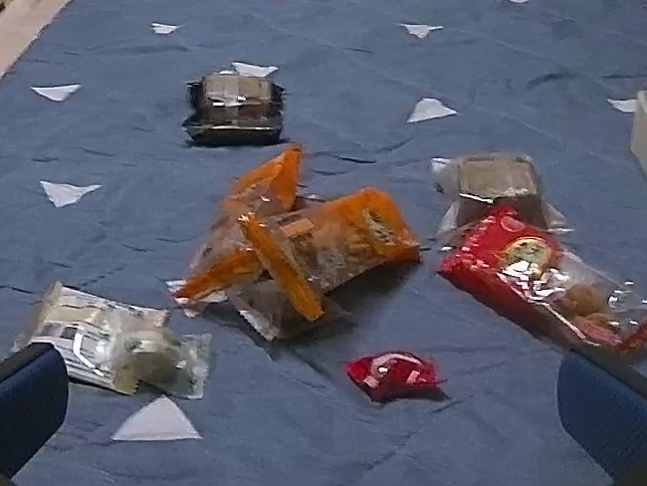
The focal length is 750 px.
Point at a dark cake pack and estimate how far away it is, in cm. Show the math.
Position in the image: (236, 106)
Edge pixels: (190, 108), (284, 108)
Span in pixels = 284 - 190 = 94 px
True span ≈ 7.3 cm
Distance = focal length × true span / span in pixels = 750 × 7.3 / 94 = 58.2 cm
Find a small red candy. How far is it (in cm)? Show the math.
Position in the image: (392, 372)
Edge pixels: (350, 380), (438, 373)
Span in pixels = √((438 - 350)² + (380 - 373)²) = 88 px
True span ≈ 4.4 cm
Distance = focal length × true span / span in pixels = 750 × 4.4 / 88 = 37.5 cm
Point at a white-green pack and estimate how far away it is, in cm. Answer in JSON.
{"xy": [116, 338], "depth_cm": 37.6}
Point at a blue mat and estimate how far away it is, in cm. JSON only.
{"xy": [345, 447], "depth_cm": 32.6}
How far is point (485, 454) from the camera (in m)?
0.32
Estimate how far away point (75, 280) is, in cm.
42.6
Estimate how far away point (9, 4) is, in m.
0.85
